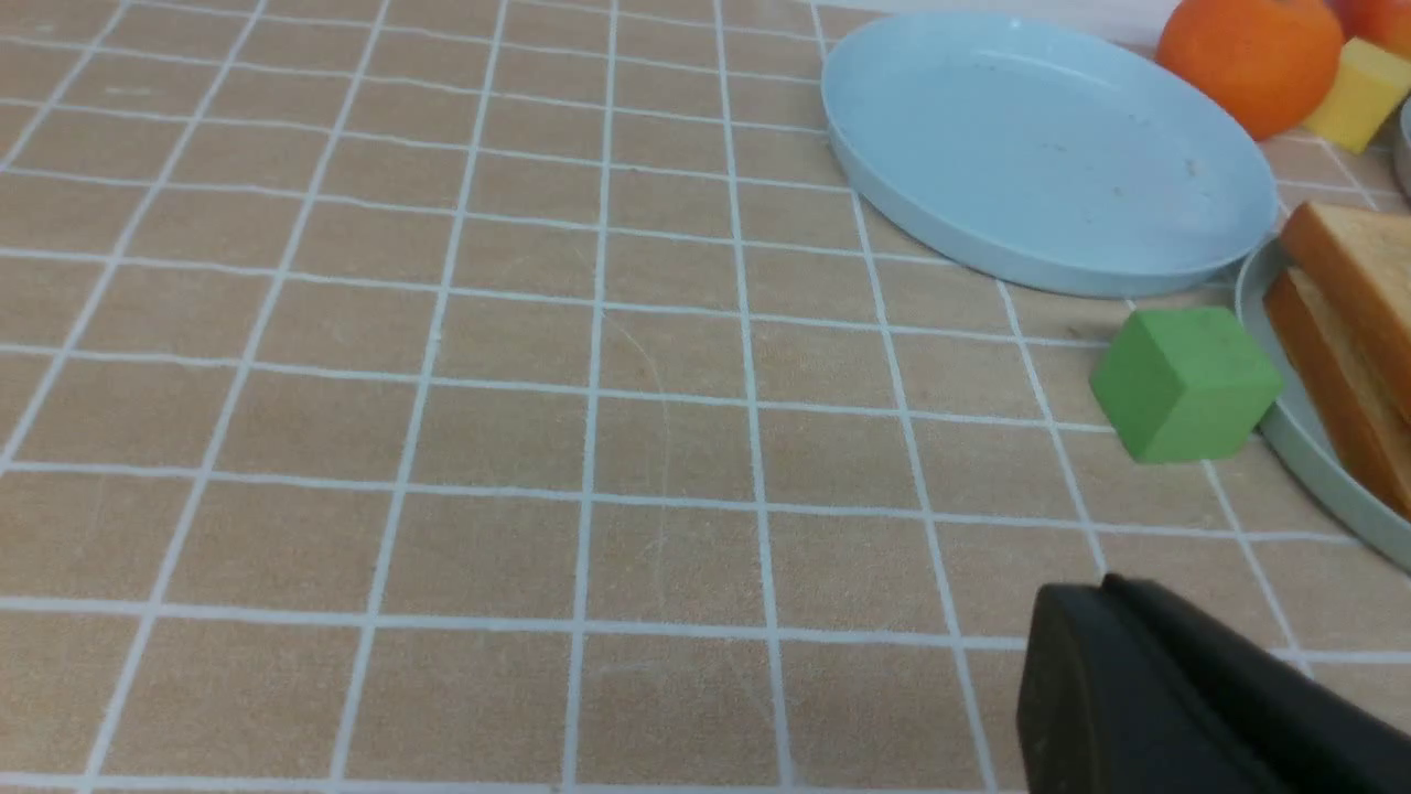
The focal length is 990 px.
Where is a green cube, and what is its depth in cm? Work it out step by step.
Position in the image: (1185, 379)
Edges: (1130, 315), (1234, 453)
Apparent size = √((1234 − 1130)² + (453 − 315)²) = 173 px
Real size ≈ 5.5 cm
Distance from the camera = focal length × real size / apparent size = 990 × 5.5 / 173 = 31.5 cm
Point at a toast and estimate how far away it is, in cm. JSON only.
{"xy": [1339, 332], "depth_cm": 33.3}
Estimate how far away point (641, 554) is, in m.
0.259
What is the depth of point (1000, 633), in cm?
25.9
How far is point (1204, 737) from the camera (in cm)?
8.7
